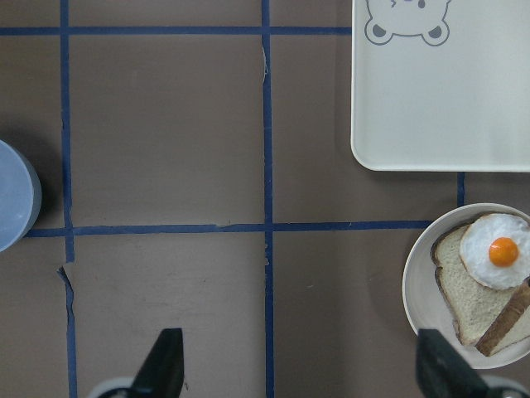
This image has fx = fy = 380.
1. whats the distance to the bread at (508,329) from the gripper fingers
0.408 m
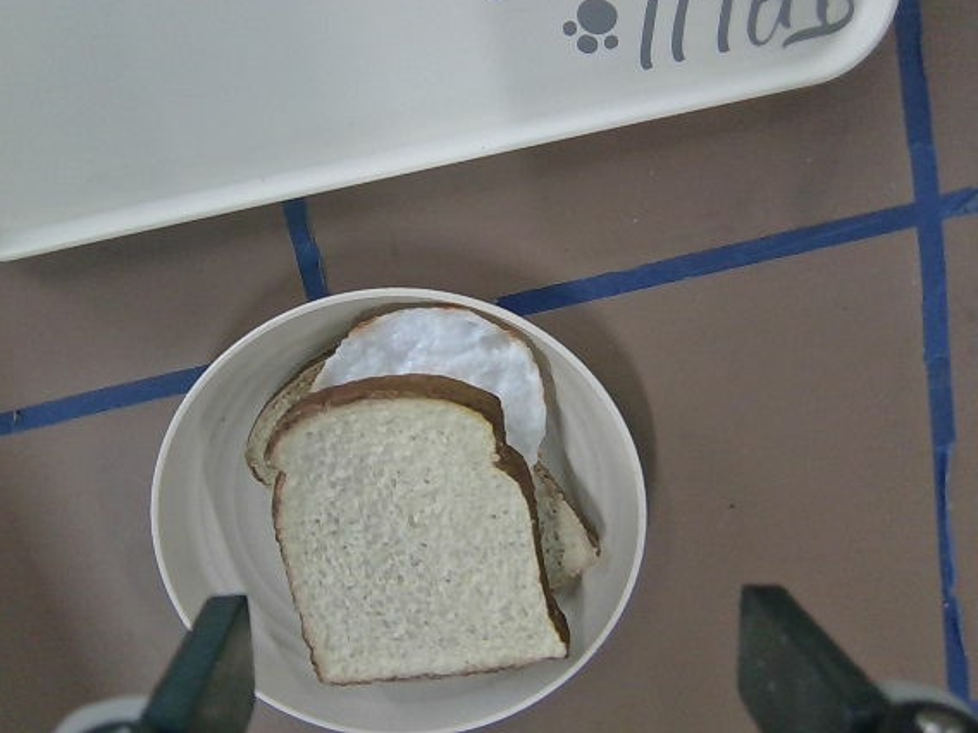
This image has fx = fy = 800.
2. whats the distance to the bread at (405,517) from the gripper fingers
0.148 m
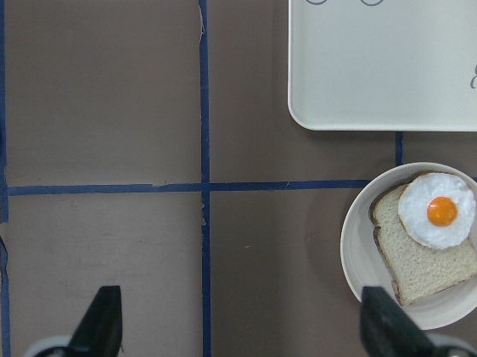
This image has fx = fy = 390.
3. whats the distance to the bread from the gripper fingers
0.404 m
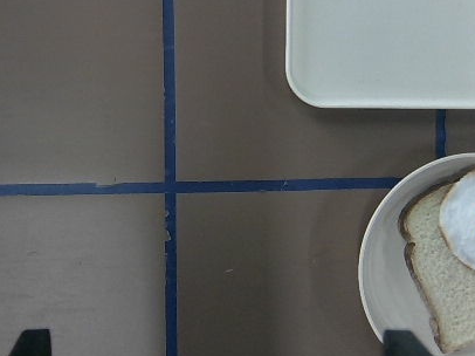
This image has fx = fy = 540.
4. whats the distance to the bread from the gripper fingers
0.400 m
